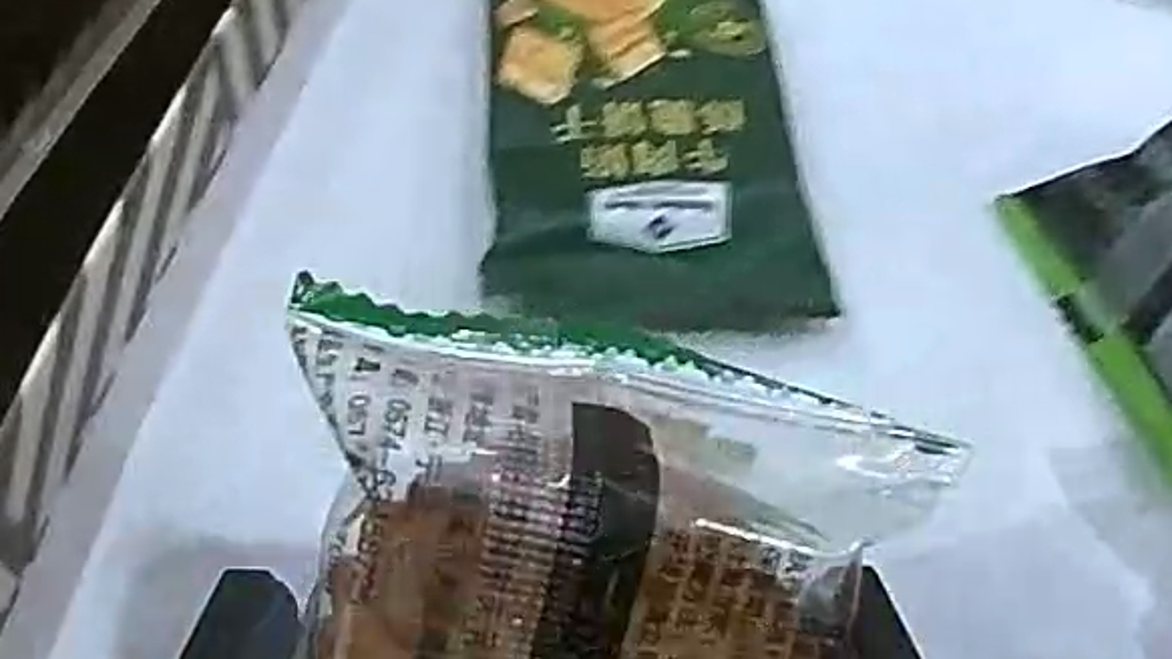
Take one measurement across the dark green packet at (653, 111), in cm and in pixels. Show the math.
Real size ~ 4.7 cm
Edge pixels: (491, 115), (783, 108)
Size in the image = sqrt((783 - 491)**2 + (115 - 108)**2) = 292 px
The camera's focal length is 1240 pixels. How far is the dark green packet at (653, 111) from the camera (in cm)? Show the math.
Distance from the camera = focal length * real size / size in the image = 1240 * 4.7 / 292 = 20.0 cm
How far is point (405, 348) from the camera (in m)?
0.105
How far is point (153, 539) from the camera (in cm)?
16.2
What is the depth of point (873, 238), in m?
0.197
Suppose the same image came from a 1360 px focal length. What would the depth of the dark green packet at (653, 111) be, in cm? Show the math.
Distance from the camera = focal length * real size / size in the image = 1360 * 4.7 / 292 = 21.9 cm
